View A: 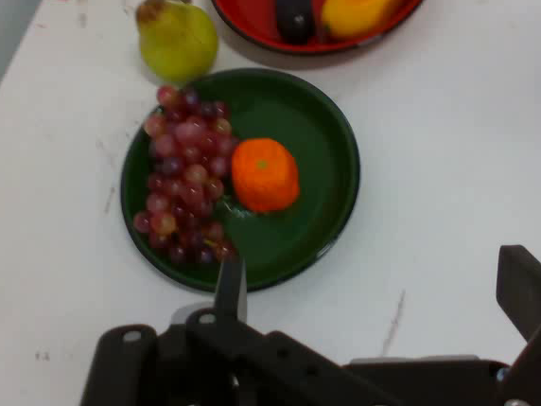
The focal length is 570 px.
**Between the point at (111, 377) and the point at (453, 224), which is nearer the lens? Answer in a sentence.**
In this photo, of the point at (453, 224) and the point at (111, 377), the one closer to the camera is the point at (111, 377).

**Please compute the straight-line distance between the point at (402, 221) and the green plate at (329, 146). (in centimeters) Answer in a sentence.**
As the crow flies, the point at (402, 221) to the green plate at (329, 146) is 9.8 cm.

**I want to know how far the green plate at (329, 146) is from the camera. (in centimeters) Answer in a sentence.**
The green plate at (329, 146) has a depth from the camera of 54.1 cm.

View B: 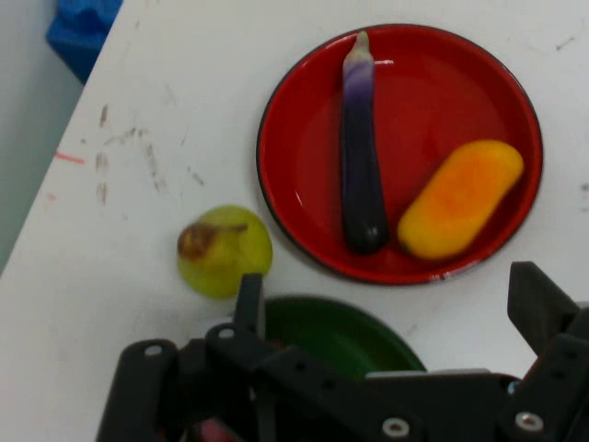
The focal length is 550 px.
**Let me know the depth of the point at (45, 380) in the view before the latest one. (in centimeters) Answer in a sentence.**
The point at (45, 380) in the view before the latest one appears at a camera distance of 51.7 cm.

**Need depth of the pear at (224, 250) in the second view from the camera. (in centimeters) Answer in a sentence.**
The pear at (224, 250) in the second view appears at a camera distance of 41.5 cm.

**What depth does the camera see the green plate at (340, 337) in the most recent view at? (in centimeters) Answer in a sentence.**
The depth of the green plate at (340, 337) in the most recent view is 45.0 cm.

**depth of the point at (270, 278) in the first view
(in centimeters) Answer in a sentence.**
The z-distance from the camera to the point at (270, 278) in the first view is 49.2 cm.

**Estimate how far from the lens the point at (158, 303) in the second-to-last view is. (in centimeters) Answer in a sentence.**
The point at (158, 303) in the second-to-last view sits 52.6 cm from the camera.

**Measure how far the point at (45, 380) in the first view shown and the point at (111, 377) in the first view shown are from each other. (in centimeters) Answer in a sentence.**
Measured in 3D, the distance from the point at (45, 380) in the first view shown to the point at (111, 377) in the first view shown is 45.4 cm.

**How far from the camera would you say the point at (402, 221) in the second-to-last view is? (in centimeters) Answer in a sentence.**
From where the picture was taken, the point at (402, 221) in the second-to-last view is about 51.8 cm away.

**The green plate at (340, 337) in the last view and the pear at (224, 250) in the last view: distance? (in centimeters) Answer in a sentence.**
Taking depth into account, the green plate at (340, 337) in the last view and the pear at (224, 250) in the last view are 12.1 cm apart.

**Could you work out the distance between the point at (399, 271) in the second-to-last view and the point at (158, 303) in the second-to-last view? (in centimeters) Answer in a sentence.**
distance from the point at (399, 271) in the second-to-last view to the point at (158, 303) in the second-to-last view is roughly 22.0 cm

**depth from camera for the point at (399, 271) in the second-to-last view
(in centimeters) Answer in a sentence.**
The range from the camera to the point at (399, 271) in the second-to-last view is 50.2 cm.

